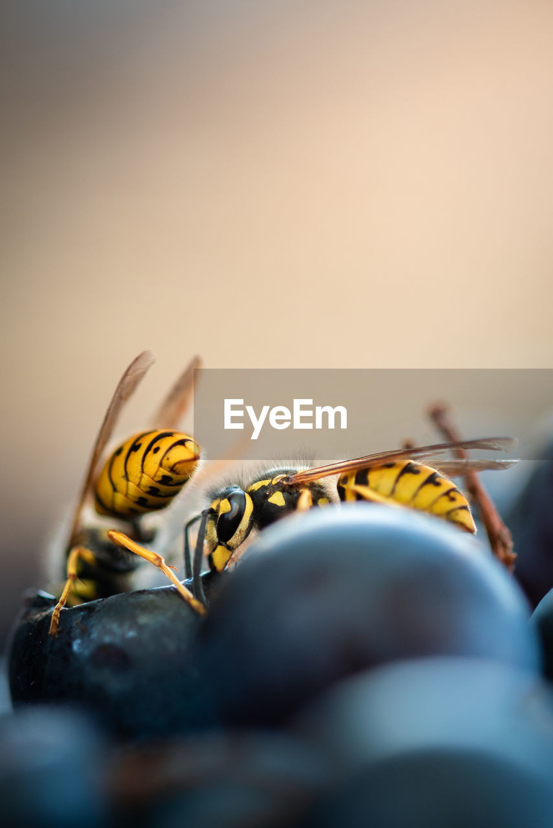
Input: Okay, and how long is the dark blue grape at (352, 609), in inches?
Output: 0.5 in.
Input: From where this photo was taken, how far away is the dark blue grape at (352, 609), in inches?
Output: 1.9 in.
